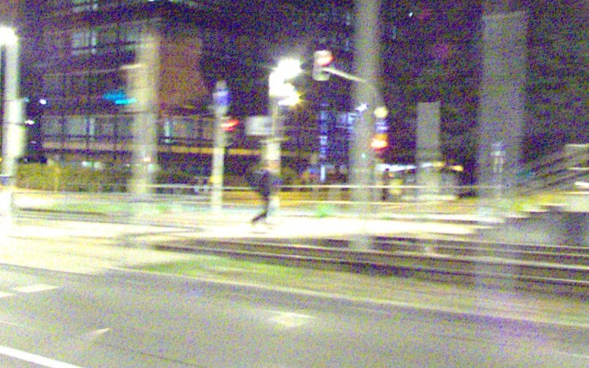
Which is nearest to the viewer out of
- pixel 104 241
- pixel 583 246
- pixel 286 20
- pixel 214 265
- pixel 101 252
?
pixel 214 265

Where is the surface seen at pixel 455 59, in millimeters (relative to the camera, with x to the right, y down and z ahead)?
(7969, -6110, 38562)

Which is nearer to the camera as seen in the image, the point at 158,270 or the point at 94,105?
the point at 158,270

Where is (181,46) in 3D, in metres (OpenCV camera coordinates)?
(-9.33, -11.01, 61.83)

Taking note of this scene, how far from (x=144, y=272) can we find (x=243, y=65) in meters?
61.5

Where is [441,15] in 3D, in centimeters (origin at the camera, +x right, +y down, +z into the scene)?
(751, -847, 3964)

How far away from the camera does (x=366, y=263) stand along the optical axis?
12.5 metres

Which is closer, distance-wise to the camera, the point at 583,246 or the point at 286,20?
the point at 583,246

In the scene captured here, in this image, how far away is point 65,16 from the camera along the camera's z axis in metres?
67.0

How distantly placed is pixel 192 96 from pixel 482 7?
25023 mm

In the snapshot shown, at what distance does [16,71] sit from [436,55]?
93.4 ft

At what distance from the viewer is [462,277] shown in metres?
10.2

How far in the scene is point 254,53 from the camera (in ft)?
229

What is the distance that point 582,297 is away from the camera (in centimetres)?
911

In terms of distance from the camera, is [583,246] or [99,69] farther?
[99,69]

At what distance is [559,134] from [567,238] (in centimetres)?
2819

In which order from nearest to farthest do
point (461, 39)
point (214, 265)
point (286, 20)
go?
point (214, 265), point (461, 39), point (286, 20)

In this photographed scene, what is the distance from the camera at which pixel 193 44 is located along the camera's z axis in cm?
6485

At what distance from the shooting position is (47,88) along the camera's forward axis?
69618 millimetres

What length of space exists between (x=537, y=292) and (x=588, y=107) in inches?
1218

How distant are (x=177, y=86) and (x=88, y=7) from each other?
440 inches

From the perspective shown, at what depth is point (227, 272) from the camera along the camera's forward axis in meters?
10.0

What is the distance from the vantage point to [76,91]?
68.1m
